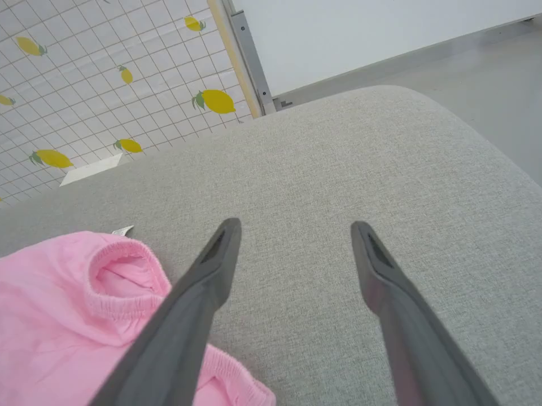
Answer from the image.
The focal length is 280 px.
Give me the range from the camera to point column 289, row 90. 95.6 centimeters
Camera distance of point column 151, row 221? 29.6 centimeters
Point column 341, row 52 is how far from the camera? 88.4 centimeters
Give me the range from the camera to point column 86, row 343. 18.4 centimeters
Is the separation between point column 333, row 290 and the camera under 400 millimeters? yes
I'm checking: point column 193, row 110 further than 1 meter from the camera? no
